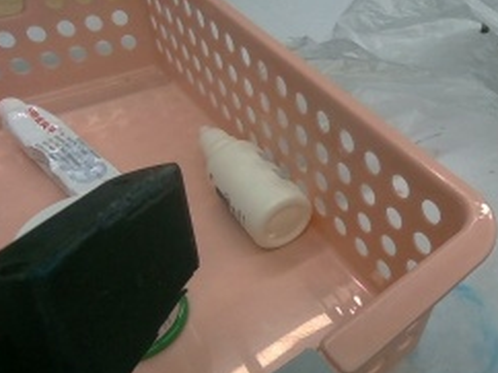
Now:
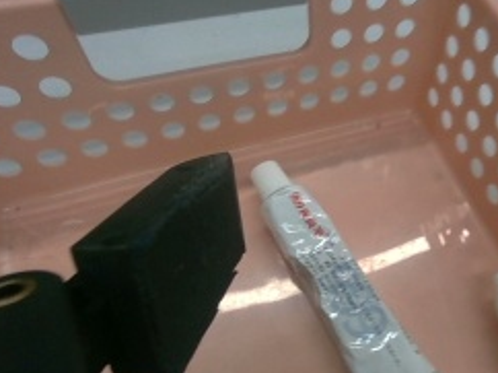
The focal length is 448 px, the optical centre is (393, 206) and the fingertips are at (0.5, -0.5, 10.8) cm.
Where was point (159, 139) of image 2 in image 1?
out of view
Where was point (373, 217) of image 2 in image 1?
[119, 130]
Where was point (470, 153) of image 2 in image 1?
[195, 79]
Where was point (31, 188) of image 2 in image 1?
out of view
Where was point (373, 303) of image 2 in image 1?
[94, 159]
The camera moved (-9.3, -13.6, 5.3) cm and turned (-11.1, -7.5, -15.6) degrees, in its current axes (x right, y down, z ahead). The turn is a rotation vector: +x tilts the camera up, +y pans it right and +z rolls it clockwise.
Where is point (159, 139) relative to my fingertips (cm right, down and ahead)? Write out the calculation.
Match in image 1: out of view, so can't triangulate
Depth by eye ≈ 18.7 cm
Right of the camera = (x − centre x) × depth / focal length = (159 − 393) × 18.7 / 448 = -9.8 cm
Down from the camera = (y − centre y) × depth / focal length = (139 − 206) × 18.7 / 448 = -2.8 cm
From the fingertips = (right, down, depth) − fingertips = (-9.8, -2.8, 18.7) − (0.5, -0.5, 10.8) = (-10.3, -2.3, 7.9) cm
Would closing now pinch that exact spot? no
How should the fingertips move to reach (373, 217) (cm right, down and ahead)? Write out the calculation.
Match in image 1: (119, 130)
Lens distortion: small
Corrected for the turn = (119, 130) rotated by (11.1, 7.5, 15.6) degrees = (220, -19)
Shift in y = -19 − 217 = -236 px
Pixels from centre = -19 − 206 = -225 px
Depth = (focal length × move down − pixels from centre × move ahead) / shift = (448 × (-13.6) − (-225) × 5.3) / (-236) = (-6092.8 − (-1192.5)) / (-236) = -4900.3 / (-236) = 20.8 cm
Right of the camera = (x − centre x) × depth / focal length = (373 − 393) × 20.8 / 448 = -0.9 cm
Down from the camera = (y − centre y) × depth / focal length = (217 − 206) × 20.8 / 448 = 0.5 cm
From the fingertips = (right, down, depth) − fingertips = (-0.9, 0.5, 20.8) − (0.5, -0.5, 10.8) = (-1.4, 1.0, 10.0) cm
Would closing now pinch that exact spot? no
